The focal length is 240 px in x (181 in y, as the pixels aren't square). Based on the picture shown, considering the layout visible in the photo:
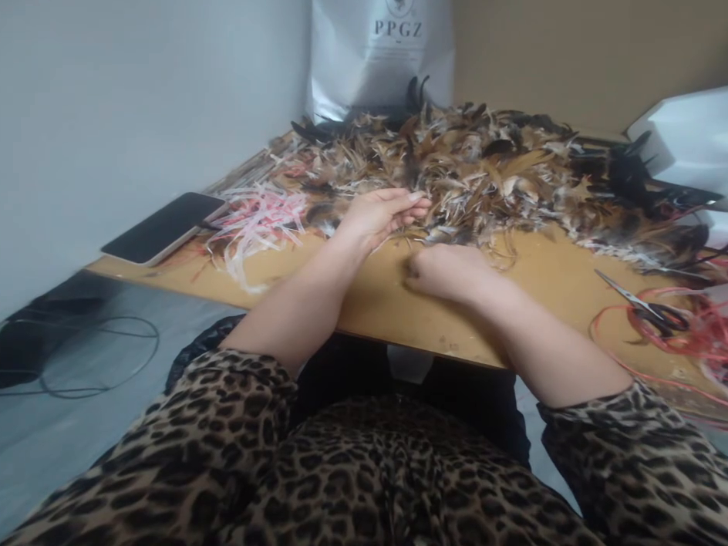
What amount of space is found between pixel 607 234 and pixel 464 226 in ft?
0.73

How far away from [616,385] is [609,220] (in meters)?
0.32

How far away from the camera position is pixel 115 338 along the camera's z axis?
0.98 meters

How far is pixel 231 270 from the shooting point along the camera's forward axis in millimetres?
353

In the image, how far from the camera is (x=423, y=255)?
0.26 metres

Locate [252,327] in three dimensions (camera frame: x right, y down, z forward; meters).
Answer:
(-0.104, 0.068, 0.248)

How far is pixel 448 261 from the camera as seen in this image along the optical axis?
0.809 ft

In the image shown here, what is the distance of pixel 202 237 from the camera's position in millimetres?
376

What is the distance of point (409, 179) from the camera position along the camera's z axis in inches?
11.21

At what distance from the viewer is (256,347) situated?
24.3 centimetres

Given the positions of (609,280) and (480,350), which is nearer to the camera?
(480,350)

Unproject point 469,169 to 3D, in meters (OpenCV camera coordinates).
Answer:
(0.154, -0.200, 0.335)

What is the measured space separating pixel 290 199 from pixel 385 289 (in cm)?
25.1

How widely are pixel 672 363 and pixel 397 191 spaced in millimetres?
441

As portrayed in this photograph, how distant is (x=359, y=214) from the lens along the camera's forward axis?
0.892 ft

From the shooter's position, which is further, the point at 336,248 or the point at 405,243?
the point at 405,243

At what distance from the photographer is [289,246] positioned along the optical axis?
375 mm

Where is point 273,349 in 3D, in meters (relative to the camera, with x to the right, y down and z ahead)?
(-0.084, 0.097, 0.248)

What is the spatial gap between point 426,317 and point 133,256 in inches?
16.33

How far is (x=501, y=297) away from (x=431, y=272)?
73mm
